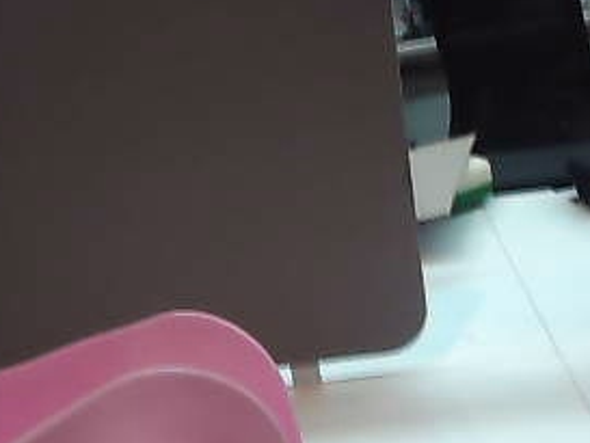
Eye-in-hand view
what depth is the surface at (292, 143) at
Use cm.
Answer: Approx. 72.7 centimeters
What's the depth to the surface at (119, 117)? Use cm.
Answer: Approx. 72.7 centimeters
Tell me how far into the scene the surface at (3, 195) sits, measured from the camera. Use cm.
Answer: Approx. 74.4 centimeters
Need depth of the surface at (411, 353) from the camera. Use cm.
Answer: Approx. 81.7 centimeters
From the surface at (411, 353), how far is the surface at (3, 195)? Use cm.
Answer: Approx. 35.0 centimeters
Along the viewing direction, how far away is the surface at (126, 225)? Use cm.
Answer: Approx. 74.5 centimeters
